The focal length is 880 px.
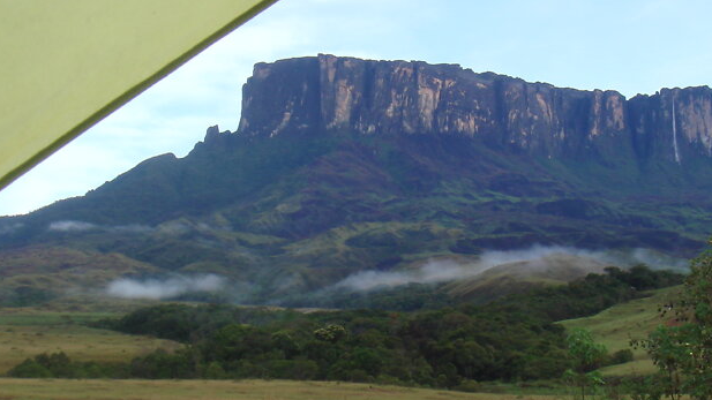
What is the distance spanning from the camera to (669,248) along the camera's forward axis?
70.1 meters

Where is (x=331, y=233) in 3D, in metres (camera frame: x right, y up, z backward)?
(-2.12, -3.06, -79.57)

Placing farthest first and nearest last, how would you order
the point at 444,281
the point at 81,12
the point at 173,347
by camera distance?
1. the point at 444,281
2. the point at 173,347
3. the point at 81,12

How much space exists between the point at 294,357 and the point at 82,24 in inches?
1084

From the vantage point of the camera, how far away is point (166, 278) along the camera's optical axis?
66278 millimetres

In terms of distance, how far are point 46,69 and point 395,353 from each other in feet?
90.4

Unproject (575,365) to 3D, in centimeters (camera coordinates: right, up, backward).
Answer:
(371, -281, -1458)

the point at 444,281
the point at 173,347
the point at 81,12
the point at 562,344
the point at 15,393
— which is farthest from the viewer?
the point at 444,281

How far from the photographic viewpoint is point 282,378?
27.1 m

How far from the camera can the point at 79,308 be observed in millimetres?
55989

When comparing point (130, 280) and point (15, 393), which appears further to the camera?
point (130, 280)

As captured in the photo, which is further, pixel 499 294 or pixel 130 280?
pixel 130 280

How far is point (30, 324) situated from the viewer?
45755 millimetres

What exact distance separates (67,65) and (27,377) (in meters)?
28.0

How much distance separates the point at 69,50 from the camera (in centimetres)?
151

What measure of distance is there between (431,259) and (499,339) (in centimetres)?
4205

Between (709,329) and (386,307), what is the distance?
43.4 meters

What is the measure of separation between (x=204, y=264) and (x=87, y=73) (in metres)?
69.5

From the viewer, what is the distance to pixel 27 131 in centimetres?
157

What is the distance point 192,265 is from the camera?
69960 millimetres

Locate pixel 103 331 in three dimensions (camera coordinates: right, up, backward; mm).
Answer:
(-12038, -6335, -42832)

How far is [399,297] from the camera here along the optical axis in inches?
2326
